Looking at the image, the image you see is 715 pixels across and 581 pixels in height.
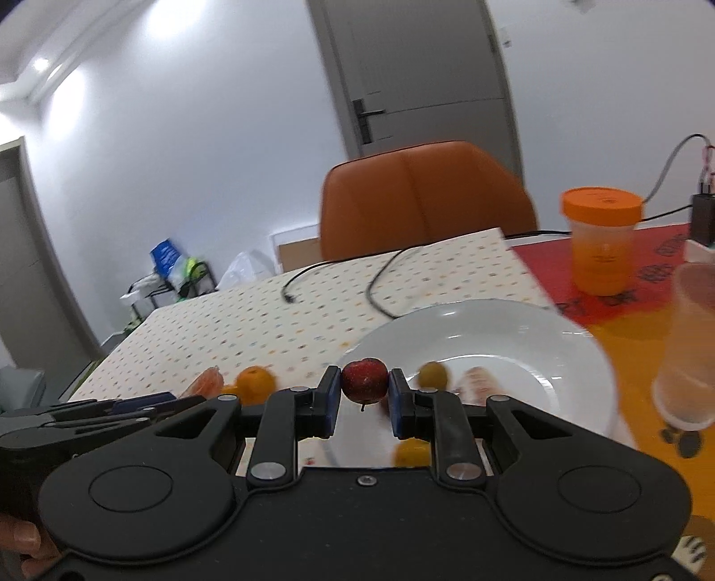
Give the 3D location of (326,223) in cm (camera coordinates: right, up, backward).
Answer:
(-7.6, 13.6, -61.0)

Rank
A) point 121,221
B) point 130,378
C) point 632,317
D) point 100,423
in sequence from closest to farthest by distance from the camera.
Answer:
1. point 100,423
2. point 632,317
3. point 130,378
4. point 121,221

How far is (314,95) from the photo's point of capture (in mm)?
1446

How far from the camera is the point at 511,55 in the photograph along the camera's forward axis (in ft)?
3.782

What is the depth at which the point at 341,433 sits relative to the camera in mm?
208

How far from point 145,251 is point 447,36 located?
7.351ft

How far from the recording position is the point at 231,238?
1.823 metres

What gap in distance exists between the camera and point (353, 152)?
156.5 cm

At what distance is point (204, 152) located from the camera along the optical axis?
159.4 cm

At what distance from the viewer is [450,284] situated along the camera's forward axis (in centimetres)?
41.3

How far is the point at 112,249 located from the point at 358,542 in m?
2.662

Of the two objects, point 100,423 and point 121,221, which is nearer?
point 100,423

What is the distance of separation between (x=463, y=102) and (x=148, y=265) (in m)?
2.194

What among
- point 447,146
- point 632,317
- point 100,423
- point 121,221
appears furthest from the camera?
point 121,221

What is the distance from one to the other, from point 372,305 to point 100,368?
19.16 inches

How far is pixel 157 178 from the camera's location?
5.460ft

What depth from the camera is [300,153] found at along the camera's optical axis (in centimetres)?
159.3

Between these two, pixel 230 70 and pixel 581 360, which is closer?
pixel 581 360

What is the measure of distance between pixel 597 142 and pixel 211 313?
1.162m

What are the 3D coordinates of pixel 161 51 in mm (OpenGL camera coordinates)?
(-1220, 1451, -1282)

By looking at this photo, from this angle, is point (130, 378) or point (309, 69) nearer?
point (130, 378)

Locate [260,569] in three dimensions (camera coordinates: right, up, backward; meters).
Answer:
(-0.015, -0.038, -0.033)

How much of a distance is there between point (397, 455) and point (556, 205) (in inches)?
56.49
